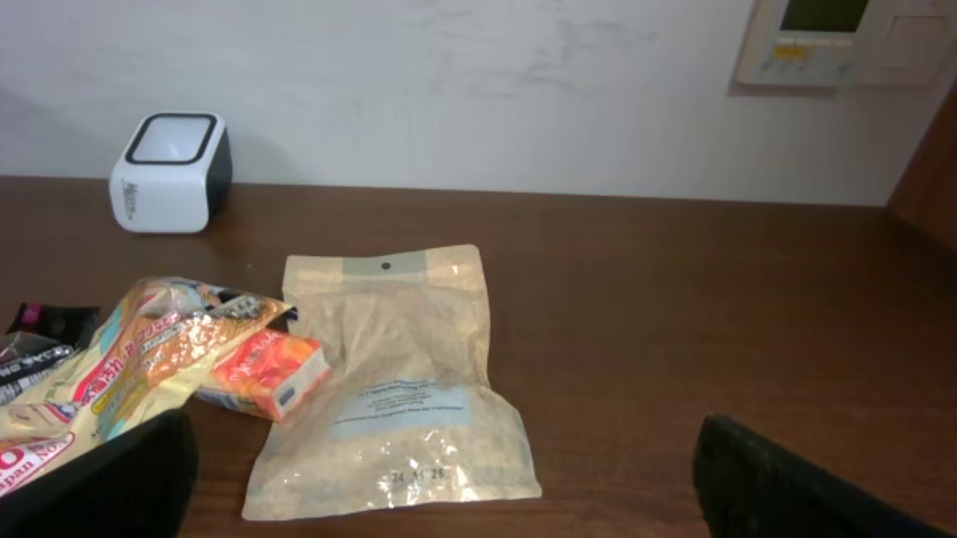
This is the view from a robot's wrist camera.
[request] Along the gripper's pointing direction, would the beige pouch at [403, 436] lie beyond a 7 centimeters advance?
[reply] yes
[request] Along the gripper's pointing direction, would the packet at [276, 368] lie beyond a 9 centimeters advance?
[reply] yes
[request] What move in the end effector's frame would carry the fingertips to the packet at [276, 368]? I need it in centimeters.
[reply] 9.8 to the left, 11.6 down and 17.2 forward
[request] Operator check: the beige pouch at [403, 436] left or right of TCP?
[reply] left
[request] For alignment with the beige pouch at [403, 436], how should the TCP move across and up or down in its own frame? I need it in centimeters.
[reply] 2.1 to the left and 12.6 down
